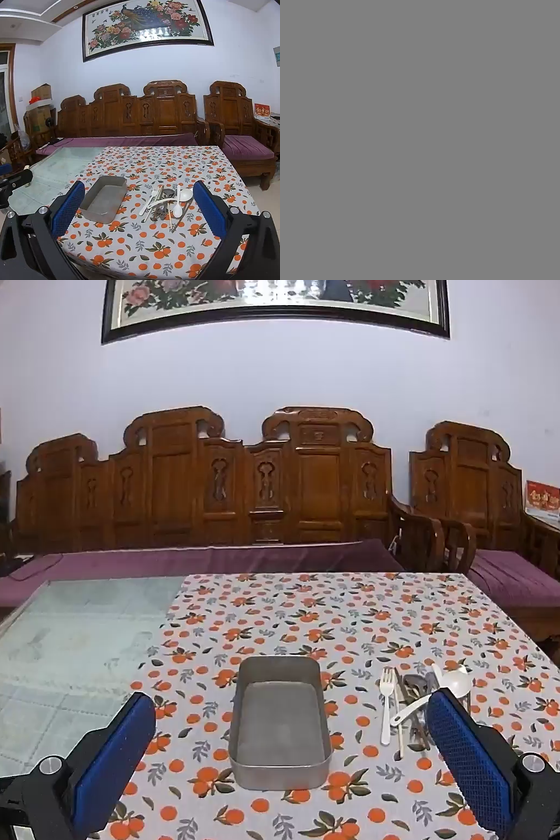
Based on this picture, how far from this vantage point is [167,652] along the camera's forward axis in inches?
23.82

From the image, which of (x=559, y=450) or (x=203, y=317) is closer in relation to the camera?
(x=203, y=317)

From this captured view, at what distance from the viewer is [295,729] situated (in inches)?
16.81

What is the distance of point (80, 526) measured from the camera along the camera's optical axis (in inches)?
62.11

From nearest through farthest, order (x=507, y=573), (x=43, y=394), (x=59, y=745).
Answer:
1. (x=59, y=745)
2. (x=507, y=573)
3. (x=43, y=394)

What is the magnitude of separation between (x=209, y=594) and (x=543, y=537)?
1.590m

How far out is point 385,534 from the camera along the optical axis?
61.24 inches

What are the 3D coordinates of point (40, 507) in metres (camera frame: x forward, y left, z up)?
(1.564, 1.379, 0.346)

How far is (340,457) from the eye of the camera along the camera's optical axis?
153.1 centimetres

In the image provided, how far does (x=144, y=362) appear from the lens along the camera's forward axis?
1.422m

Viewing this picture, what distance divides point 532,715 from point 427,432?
1475 mm

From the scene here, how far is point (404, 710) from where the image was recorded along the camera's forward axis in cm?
43.1

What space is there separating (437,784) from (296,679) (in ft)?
0.909

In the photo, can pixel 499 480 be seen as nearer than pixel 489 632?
No

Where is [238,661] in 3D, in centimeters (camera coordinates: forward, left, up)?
(58.2, 7.5, -18.1)

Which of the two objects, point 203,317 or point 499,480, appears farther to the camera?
point 499,480

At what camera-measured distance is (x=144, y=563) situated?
136.1cm

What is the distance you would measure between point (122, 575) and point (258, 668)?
965 mm

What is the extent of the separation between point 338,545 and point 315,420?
61.3cm

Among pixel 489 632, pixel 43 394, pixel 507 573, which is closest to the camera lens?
pixel 489 632

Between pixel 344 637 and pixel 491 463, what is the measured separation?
1476 millimetres

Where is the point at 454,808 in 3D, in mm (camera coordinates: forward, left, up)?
(280, -211, -293)

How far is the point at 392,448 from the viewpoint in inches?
61.04
